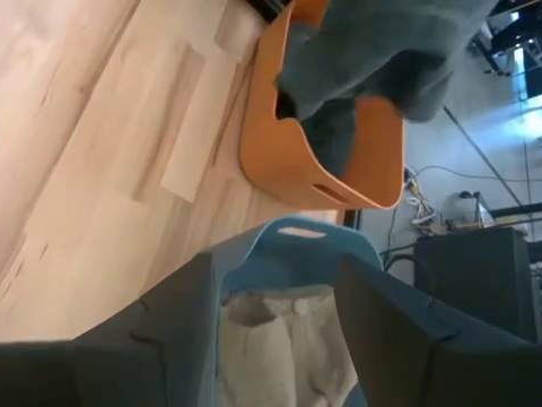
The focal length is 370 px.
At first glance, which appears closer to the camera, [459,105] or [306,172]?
[306,172]

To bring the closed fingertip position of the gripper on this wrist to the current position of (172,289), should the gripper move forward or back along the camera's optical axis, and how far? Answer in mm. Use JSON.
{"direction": "back", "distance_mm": 34}

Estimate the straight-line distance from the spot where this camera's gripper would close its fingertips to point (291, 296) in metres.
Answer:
0.253

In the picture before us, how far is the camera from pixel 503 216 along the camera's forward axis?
3.486m

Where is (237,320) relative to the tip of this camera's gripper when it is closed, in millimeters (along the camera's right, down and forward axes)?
(-29, 74, 183)

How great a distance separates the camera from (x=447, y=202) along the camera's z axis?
117.56 inches

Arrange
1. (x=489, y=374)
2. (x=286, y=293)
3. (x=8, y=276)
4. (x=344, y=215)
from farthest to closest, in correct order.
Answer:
1. (x=344, y=215)
2. (x=286, y=293)
3. (x=8, y=276)
4. (x=489, y=374)

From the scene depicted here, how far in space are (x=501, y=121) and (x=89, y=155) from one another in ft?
16.600

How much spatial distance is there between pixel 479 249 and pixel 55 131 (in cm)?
237.8

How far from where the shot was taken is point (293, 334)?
0.333m

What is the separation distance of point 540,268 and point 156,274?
2798mm

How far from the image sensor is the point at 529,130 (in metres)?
5.016

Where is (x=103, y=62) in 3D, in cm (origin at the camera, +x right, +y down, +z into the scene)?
(-16.3, -13.7, 34.5)

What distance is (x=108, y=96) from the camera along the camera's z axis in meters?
0.343

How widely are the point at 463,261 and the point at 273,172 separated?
7.147 ft

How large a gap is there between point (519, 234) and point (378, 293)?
2.541 m

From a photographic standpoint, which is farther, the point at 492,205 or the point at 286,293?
the point at 492,205

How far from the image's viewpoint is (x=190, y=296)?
0.241 feet

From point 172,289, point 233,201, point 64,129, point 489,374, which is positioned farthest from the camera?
point 233,201

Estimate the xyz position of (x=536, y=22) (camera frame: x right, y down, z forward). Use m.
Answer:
(2.709, -1.853, 3.949)

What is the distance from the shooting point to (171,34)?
408 mm

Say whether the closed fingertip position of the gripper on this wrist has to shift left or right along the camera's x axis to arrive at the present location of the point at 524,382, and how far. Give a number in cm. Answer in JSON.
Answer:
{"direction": "right", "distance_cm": 2.9}

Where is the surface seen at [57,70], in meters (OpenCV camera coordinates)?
(-0.191, -0.118, 0.312)

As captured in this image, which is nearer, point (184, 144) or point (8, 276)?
point (8, 276)

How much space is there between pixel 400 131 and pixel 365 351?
1.434 ft

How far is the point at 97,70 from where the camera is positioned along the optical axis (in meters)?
0.339

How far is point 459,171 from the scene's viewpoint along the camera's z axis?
325.5 centimetres
